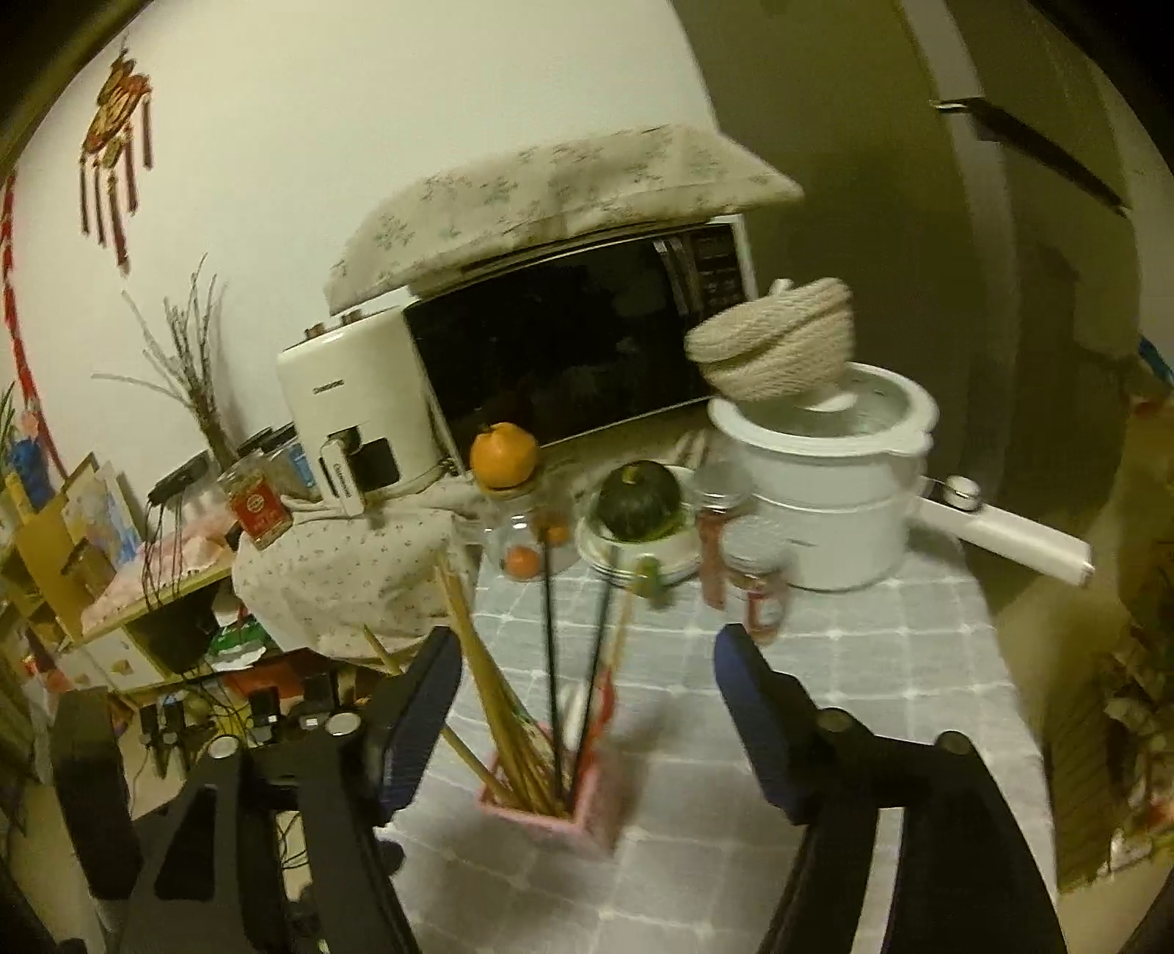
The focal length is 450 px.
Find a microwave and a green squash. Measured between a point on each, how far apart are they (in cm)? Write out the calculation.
Microwave: pixel (564, 343), depth ≈ 53.5 cm
Green squash: pixel (637, 505), depth ≈ 48.7 cm
Difference in the image plane ≈ 22.1 cm
Depth difference = 53.5 - 48.7 = 4.8 cm
Straight-line distance = sqrt(difference in the image plane^2 + depth difference^2) = sqrt(22.1^2 + 4.8^2) = 22.6 cm
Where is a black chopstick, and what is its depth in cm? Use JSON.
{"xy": [613, 558], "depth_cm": 47.9}
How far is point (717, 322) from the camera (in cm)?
42.0
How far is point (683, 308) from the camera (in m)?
0.526
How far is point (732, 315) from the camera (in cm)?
40.5
